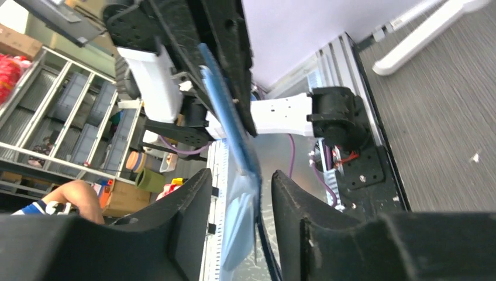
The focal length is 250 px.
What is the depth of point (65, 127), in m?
3.27
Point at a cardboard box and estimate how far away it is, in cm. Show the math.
Location: (17, 44)
Edges: (12, 55), (21, 34)
Span in the image = √((21 - 12)² + (55 - 34)²) = 23 px
Physical span ≈ 28.4 cm
Depth = focal length × physical span / span in the image = 250 × 28.4 / 23 = 308.7 cm
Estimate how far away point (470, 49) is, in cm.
40.9
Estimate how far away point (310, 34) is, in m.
0.65
